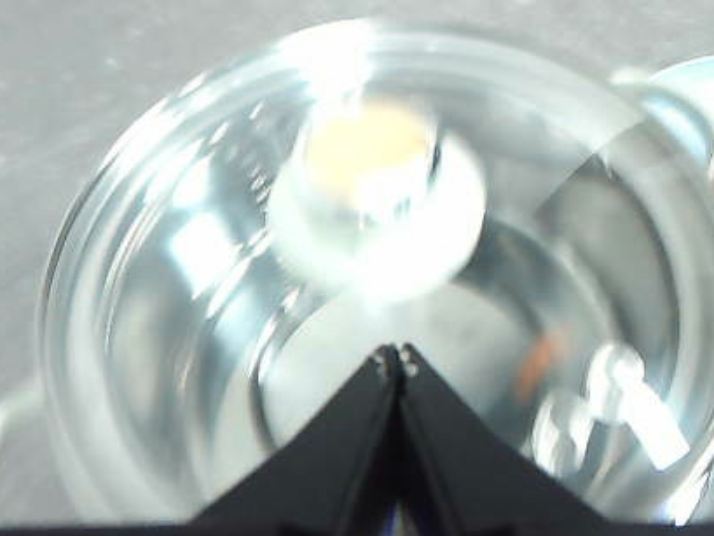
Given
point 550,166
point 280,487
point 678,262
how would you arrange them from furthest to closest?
point 550,166
point 678,262
point 280,487

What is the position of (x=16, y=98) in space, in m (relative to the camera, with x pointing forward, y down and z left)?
(0.546, -0.116, 0.231)

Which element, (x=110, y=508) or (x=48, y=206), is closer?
(x=110, y=508)

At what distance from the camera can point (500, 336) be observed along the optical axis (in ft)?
1.149

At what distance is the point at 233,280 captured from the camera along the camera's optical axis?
1.147 feet

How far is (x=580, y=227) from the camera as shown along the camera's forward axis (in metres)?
0.322

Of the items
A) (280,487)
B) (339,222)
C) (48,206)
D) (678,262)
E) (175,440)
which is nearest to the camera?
(280,487)

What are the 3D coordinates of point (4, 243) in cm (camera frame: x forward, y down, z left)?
(47.9, -1.5, 20.7)

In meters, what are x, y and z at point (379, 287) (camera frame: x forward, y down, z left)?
(0.235, 0.006, -0.007)

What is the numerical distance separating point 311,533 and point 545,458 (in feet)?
0.759

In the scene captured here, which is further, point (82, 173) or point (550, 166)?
point (82, 173)

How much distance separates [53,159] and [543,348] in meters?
0.338

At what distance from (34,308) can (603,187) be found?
31.5 centimetres

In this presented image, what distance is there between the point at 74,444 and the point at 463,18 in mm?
399

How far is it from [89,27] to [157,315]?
349 mm

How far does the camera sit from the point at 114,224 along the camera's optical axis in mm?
314

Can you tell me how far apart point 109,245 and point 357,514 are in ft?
0.795

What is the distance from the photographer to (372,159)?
23.0 cm

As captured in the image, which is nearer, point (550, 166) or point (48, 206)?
point (550, 166)

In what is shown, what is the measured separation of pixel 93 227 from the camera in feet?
1.010

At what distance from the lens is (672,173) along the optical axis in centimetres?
28.6

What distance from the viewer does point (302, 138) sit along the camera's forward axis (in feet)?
0.790

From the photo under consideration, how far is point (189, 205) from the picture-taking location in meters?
0.333
